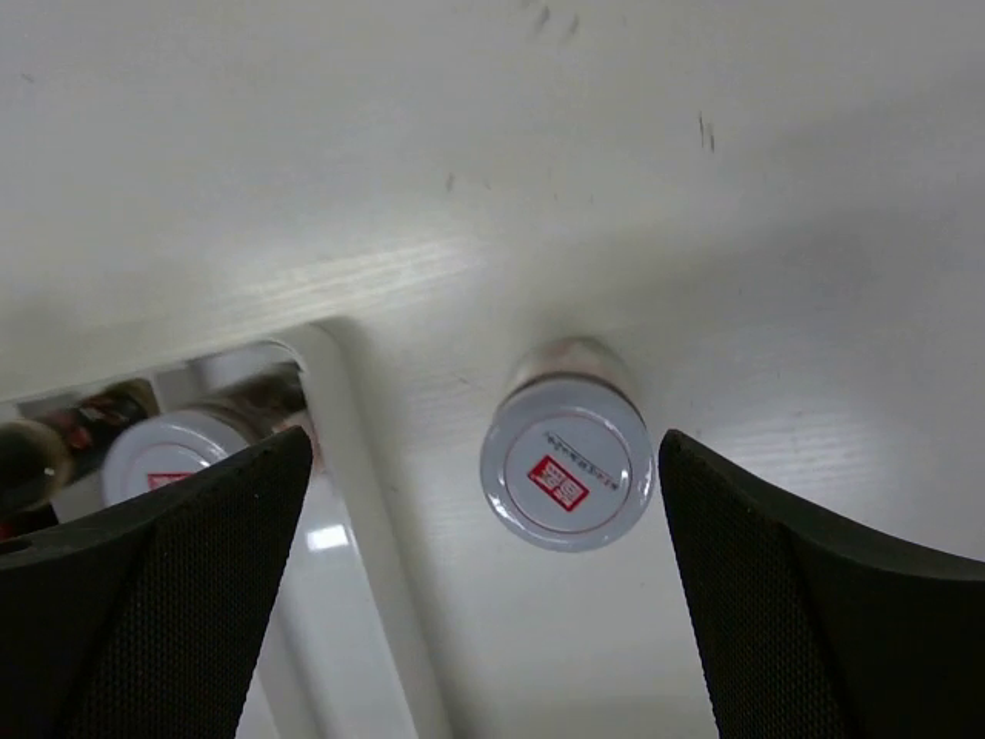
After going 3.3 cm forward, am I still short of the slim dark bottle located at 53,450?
yes
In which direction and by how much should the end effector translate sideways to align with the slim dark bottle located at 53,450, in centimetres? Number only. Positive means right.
-18.7
